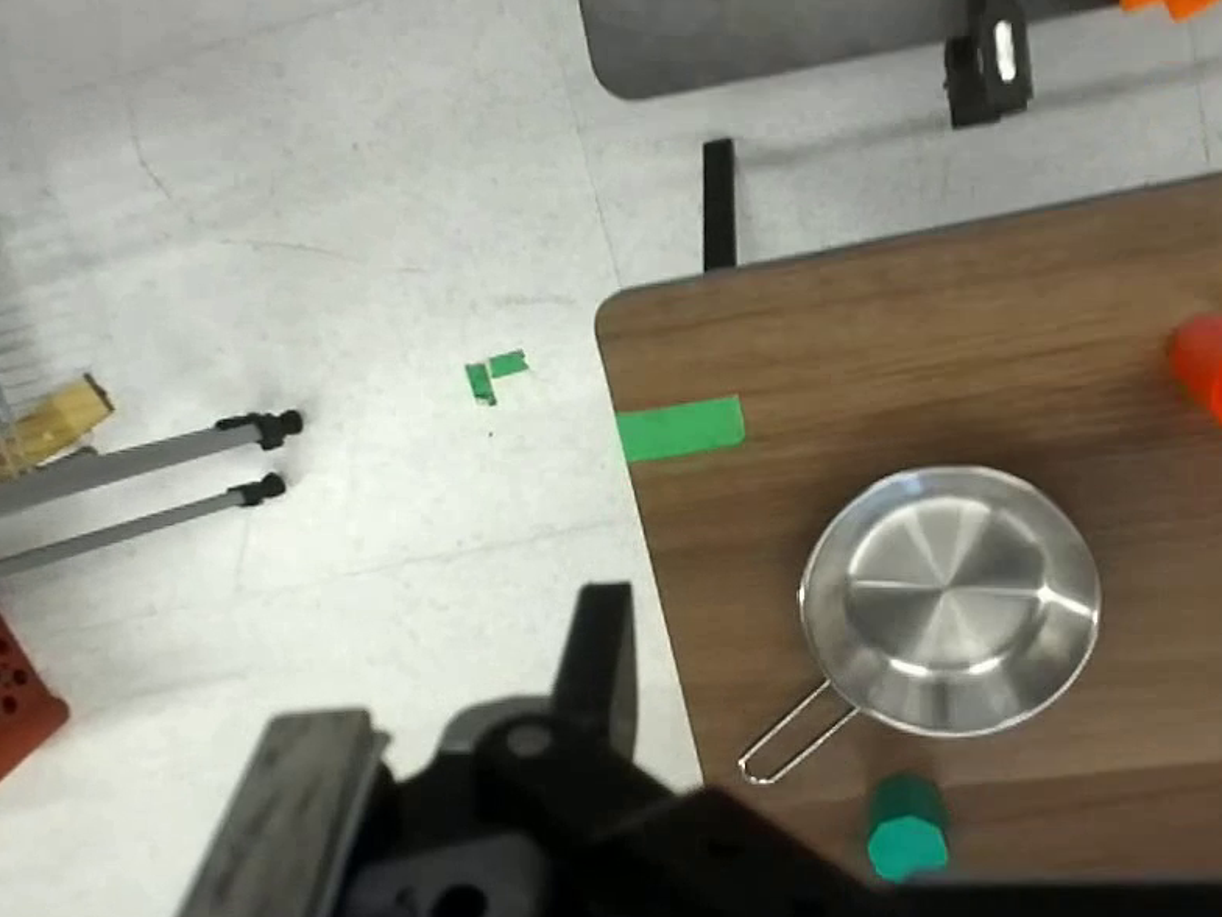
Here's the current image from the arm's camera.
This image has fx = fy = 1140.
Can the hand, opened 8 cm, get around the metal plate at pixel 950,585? No
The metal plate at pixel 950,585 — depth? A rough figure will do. 56 cm
